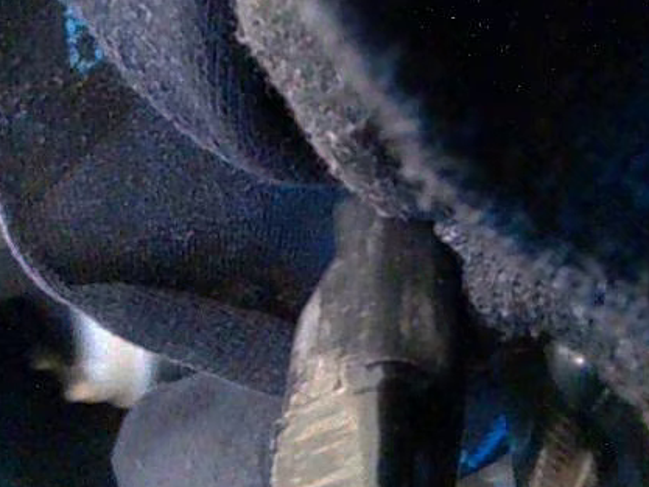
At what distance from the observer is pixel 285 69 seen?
0.054 metres

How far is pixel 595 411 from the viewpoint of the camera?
6.2 cm

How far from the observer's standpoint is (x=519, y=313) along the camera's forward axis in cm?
5.9

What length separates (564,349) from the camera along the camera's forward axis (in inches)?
2.40

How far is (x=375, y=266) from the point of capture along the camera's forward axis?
5.9 centimetres

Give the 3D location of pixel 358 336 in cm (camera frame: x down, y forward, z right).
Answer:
(0.8, 5.7, 0.3)

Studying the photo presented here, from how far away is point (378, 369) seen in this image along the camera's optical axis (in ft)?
0.181

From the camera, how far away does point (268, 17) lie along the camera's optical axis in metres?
0.055

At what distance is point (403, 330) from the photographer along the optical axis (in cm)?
5.6

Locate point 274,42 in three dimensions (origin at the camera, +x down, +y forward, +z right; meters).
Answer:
(-0.018, 0.055, -0.004)

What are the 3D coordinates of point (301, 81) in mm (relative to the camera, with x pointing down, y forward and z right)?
(-14, 54, -2)

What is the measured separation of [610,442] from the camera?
6.2 cm
